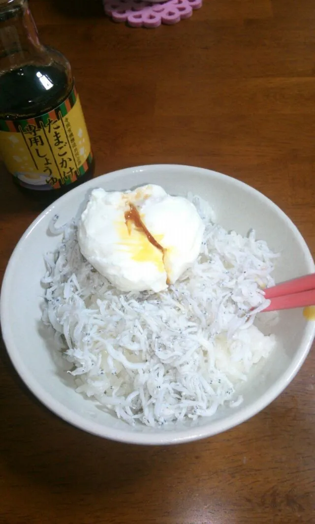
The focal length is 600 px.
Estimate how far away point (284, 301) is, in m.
0.320
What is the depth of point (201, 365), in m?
0.316
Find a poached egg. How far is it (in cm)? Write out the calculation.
Position in the image: (140, 236)
Edges: (78, 230), (200, 244)
Size in the image = sqrt((200 - 78)^2 + (244 - 230)^2) = 123 px
Actual size: about 6.6 cm
Distance = focal length * actual size / size in the image = 600 * 6.6 / 123 = 32.2 cm
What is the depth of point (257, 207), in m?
0.352
